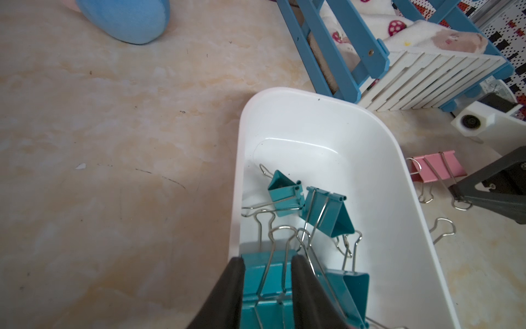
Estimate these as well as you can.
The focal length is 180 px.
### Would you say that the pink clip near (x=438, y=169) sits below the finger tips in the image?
no

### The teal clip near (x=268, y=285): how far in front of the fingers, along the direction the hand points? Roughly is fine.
3cm

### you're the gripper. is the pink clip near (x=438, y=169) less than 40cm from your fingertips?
yes

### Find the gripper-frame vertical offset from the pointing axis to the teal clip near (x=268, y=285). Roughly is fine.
down by 7cm

